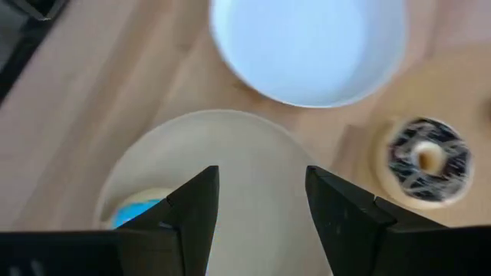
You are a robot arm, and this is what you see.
The remaining forward travel before the fingers are even with the chocolate donut near x=426, y=160 is 4.1 inches.
To grasp the chocolate donut near x=426, y=160, the jaws have to slide right.
